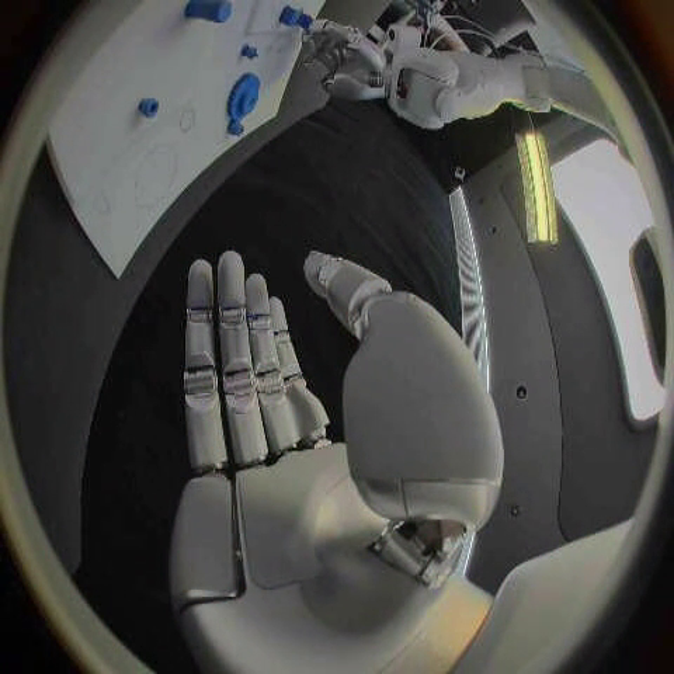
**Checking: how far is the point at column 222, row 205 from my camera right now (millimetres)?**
Maybe 285 mm.

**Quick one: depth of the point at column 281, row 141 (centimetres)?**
Approximately 38.9 cm.

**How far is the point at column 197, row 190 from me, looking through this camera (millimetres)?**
Close to 219 mm.

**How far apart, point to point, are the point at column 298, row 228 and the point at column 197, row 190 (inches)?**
It comes to 8.5 in.

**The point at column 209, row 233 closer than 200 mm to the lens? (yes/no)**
No

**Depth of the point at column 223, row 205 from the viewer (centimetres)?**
Roughly 28.7 cm.

